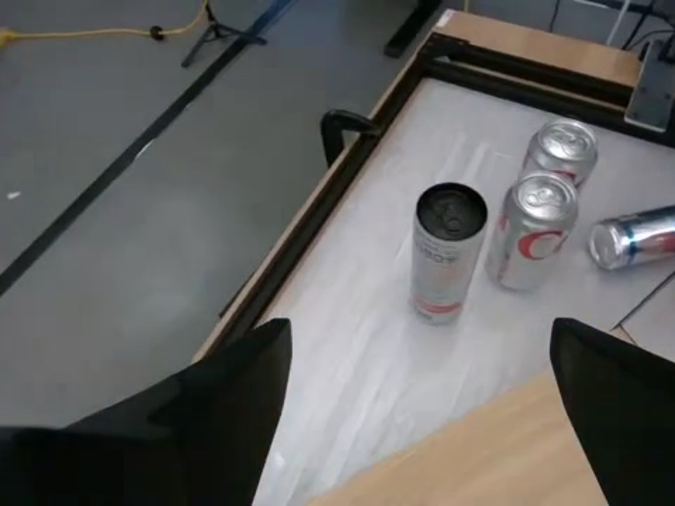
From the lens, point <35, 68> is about 230.7 centimetres away.
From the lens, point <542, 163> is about 40.8 centimetres away.
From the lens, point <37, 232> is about 175.7 centimetres away.
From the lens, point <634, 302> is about 44.1 centimetres away.
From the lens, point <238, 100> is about 202.1 centimetres away.
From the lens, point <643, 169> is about 52.6 centimetres away.
